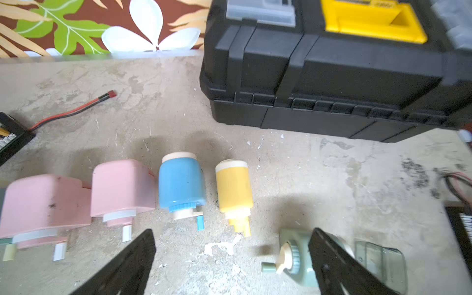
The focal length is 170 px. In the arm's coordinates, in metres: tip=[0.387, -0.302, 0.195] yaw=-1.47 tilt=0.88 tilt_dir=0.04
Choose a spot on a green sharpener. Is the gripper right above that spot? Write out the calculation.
Green sharpener: pixel (294, 257)
Where the gripper would land: (226, 227)
Offset right in the image ≈ 0.079 m
Offset up in the image ≈ -0.029 m
Image right, in the arm's axes = (cos(yaw), sin(yaw)) = (cos(-1.47), sin(-1.47)) = (0.101, -0.995)
Image up, in the arm's axes = (-sin(yaw), cos(yaw)) = (0.995, 0.101)
Move = offset right × image right + offset up × image up = 0.079 × (0.101, -0.995) + (-0.029) × (0.995, 0.101) = (-0.021, -0.082) m
Target = tip + move = (0.387, -0.302) + (-0.021, -0.082) = (0.366, -0.384) m
Length of the move = √((-0.021)² + (-0.082)²) = 0.085 m
Lined up (within 0.02 m)? 0.085 ≥ 0.02, so no
